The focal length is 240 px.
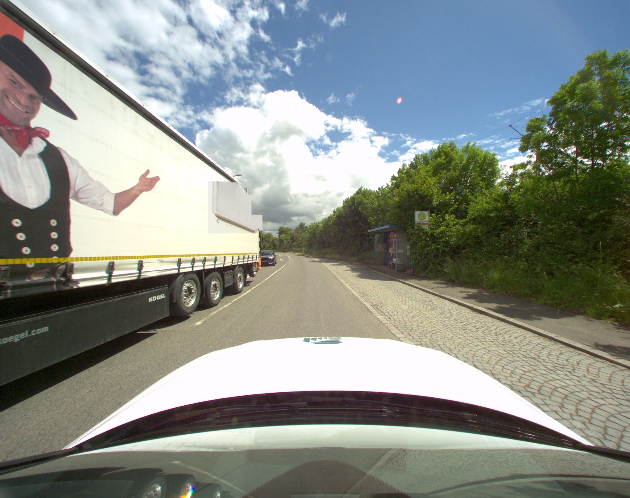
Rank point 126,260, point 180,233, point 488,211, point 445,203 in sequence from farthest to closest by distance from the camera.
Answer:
1. point 445,203
2. point 488,211
3. point 180,233
4. point 126,260

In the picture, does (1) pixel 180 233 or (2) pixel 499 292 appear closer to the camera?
(1) pixel 180 233

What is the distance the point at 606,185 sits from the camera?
24.1 feet

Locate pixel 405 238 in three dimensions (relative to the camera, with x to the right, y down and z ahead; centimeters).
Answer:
(508, -52, 1398)

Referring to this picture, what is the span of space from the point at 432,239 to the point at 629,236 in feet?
21.1

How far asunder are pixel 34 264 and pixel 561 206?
12.1 meters

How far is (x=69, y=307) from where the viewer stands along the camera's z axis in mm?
3149

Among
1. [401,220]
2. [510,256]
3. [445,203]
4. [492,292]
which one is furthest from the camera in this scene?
[401,220]

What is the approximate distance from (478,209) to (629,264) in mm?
5630

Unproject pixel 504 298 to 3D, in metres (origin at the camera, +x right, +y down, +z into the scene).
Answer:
(5.43, 1.47, 6.93)

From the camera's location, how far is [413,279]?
10873 millimetres

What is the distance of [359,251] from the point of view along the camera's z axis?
28808 mm

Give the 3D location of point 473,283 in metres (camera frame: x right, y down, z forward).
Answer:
(6.06, 1.40, 9.25)

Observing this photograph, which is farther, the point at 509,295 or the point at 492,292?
the point at 492,292

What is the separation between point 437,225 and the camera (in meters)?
12.2

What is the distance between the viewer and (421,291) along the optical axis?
846 cm

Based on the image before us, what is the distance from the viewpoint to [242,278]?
8.79m

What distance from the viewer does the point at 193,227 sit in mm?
5422

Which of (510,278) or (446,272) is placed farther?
(446,272)

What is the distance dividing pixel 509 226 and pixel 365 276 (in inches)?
260

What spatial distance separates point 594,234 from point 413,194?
7.29 metres

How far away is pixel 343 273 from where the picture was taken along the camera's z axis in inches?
565

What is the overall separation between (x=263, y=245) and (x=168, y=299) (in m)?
7.93
